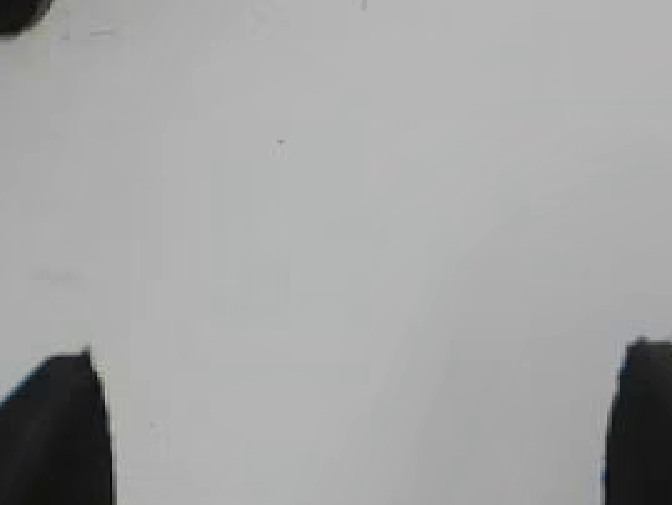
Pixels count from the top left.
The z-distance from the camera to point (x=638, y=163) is 38.9 cm.
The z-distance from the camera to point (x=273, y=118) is 40.6 cm.
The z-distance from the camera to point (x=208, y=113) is 40.9 cm.
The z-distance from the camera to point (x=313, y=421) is 35.3 cm.
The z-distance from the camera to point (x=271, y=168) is 39.7 cm.
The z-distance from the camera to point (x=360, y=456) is 34.7 cm.
